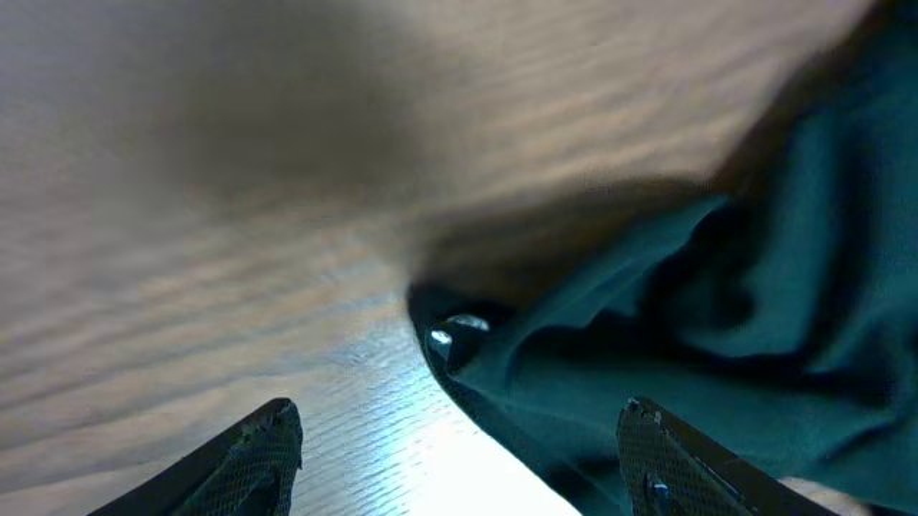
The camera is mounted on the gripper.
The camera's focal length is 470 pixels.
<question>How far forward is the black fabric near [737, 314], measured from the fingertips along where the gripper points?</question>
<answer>~86 millimetres</answer>
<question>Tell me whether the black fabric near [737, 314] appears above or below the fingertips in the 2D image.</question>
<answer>above</answer>
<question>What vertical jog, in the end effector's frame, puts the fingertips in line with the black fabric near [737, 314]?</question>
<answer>down 29 millimetres</answer>
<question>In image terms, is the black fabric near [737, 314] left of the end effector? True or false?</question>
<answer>false</answer>
